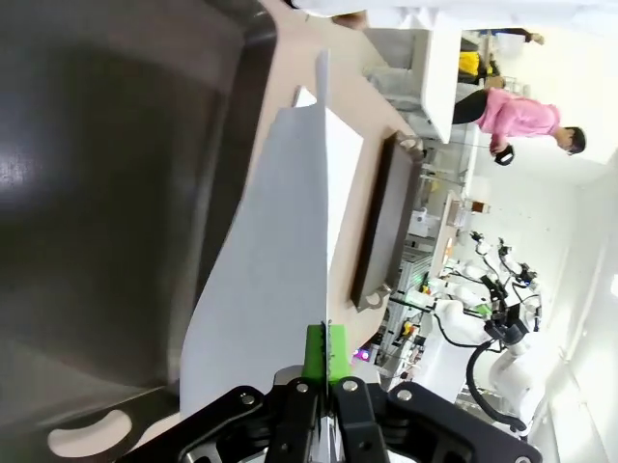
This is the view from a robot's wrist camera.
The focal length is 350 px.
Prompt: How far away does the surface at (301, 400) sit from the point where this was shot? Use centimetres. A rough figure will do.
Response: Its depth is about 9 cm.

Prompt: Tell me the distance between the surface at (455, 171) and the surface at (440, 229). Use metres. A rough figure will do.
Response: Straight line: 2.00 m.

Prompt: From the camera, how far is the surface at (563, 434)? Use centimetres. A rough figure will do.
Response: The depth is 230 cm.

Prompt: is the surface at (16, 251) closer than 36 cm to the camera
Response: yes

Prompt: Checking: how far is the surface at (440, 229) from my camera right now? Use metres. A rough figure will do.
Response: 2.03 m, roughly.

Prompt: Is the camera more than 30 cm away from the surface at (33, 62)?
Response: no

